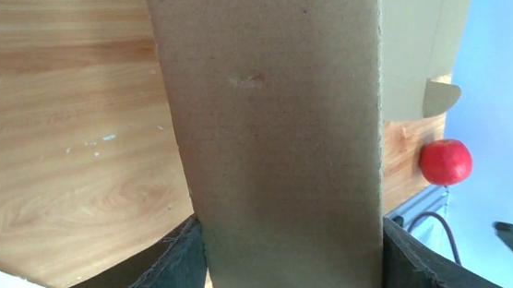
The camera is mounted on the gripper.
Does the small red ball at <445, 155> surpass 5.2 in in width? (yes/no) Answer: no
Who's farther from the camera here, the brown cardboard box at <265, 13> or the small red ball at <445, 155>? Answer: the small red ball
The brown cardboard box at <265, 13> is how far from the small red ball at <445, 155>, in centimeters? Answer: 58.3 cm
